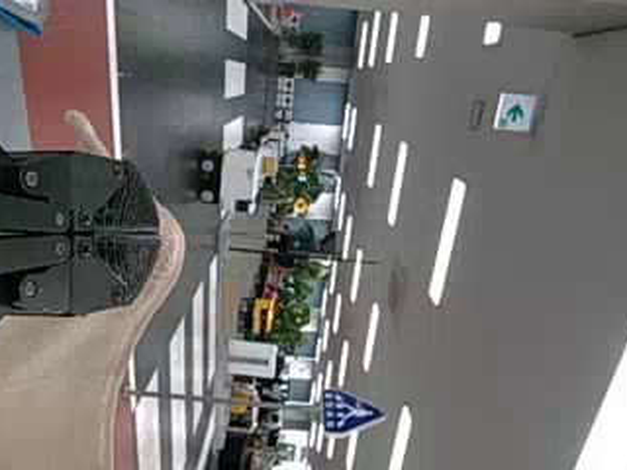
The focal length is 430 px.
- How far is it from the point at (449, 380) over to the point at (304, 267) in m? Leave out the unit.
= 10.92
- What is the Euclidean distance between the point at (375, 314) and the point at (592, 232) in m? Leave out the unit.
= 5.15
- From the camera, how far is the point at (449, 380) in m? Leave out the unit.
= 3.80
- Could you tell me how far apart the point at (337, 26) and the point at (408, 30) really are in m? Leave out the unit.
= 8.00
